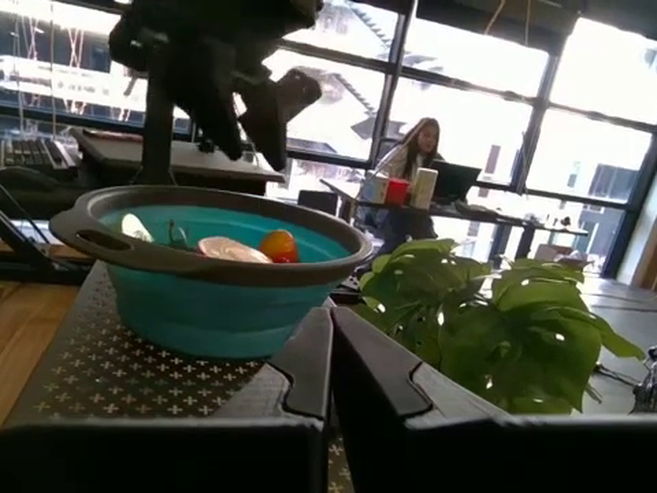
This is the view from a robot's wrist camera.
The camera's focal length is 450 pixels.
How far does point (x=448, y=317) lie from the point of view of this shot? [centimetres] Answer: 29.4 cm
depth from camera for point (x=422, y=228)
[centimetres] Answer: 271.0 cm
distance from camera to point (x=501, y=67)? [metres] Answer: 4.040 m
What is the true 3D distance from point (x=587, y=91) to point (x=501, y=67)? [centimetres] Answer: 97.0 cm
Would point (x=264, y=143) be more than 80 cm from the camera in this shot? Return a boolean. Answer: false
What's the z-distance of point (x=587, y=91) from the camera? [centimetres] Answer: 435.5 cm
